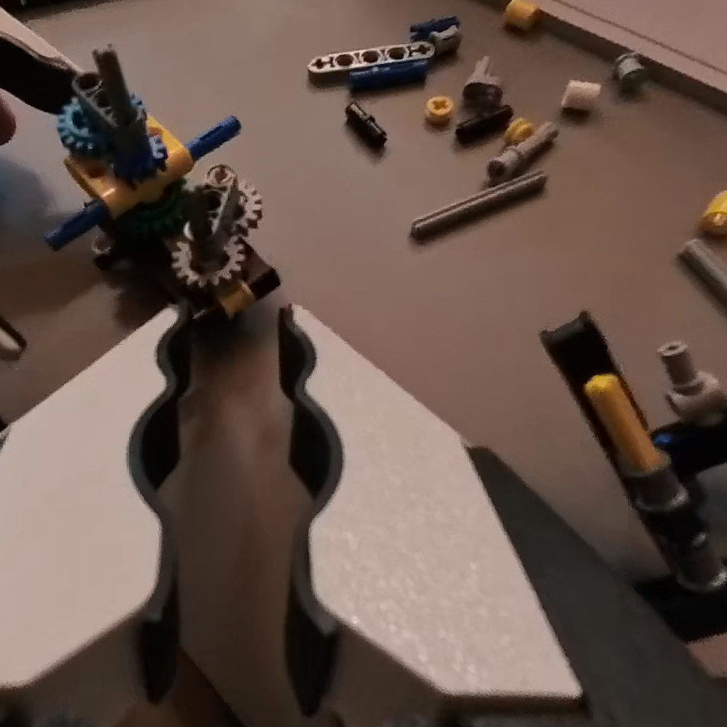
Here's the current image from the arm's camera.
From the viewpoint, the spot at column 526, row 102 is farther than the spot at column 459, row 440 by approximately 113 millimeters.
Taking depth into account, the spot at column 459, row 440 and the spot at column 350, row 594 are 32 millimeters apart.
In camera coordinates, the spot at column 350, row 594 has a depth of 73 millimeters.
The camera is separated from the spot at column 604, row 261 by 184 millimeters.
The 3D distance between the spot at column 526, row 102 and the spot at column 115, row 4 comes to 147 millimeters.
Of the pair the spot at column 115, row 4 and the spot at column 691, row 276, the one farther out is the spot at column 115, row 4.
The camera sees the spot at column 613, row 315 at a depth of 176 millimeters.
